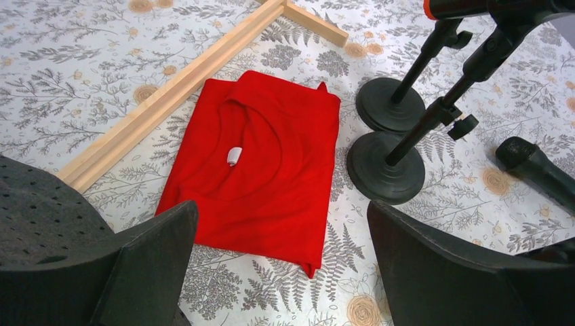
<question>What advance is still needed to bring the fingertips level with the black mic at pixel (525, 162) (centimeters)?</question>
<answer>18.5 cm or so.</answer>
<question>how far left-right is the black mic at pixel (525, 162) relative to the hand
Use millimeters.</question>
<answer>From here, 338 mm right.</answer>
